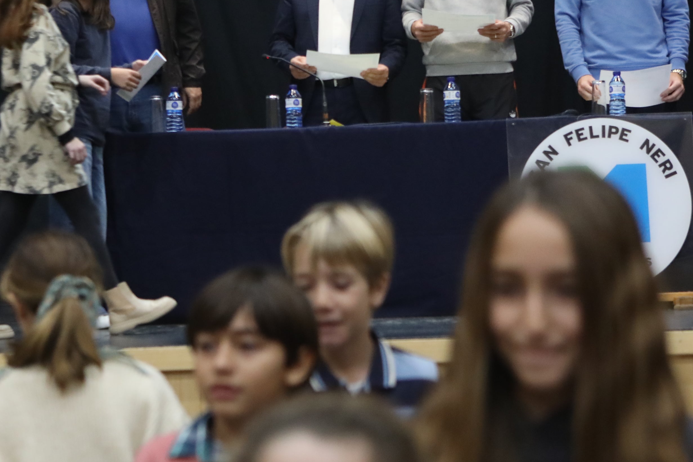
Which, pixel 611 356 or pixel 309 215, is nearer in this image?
pixel 611 356

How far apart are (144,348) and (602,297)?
10.6 feet

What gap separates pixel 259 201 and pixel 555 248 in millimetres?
3920

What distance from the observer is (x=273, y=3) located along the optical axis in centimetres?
763

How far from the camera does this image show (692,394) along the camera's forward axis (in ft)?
13.8

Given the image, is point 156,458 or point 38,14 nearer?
point 156,458

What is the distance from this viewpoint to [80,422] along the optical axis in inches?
92.9

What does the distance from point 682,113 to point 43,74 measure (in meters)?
2.55

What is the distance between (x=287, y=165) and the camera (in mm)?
5173

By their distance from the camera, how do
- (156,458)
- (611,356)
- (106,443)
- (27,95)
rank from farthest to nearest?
(27,95) > (106,443) > (156,458) > (611,356)

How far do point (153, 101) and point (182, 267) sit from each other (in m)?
0.73

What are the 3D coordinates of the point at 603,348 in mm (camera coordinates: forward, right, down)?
(1294, 256, 117)

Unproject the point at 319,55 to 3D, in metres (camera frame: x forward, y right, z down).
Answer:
(5.43, -0.11, -0.75)

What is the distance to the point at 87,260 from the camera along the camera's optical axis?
2.66 meters

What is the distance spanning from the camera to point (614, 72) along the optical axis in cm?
552

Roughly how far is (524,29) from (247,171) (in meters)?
1.45

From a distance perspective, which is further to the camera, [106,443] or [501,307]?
[106,443]

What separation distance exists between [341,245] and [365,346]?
0.63 ft

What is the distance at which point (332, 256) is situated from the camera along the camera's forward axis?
2408 mm

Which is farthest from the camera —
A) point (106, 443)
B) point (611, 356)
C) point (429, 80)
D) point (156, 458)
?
point (429, 80)

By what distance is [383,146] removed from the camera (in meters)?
5.19

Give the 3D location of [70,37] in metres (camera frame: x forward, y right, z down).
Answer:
(5.10, -1.11, -0.78)

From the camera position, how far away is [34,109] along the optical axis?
15.7ft
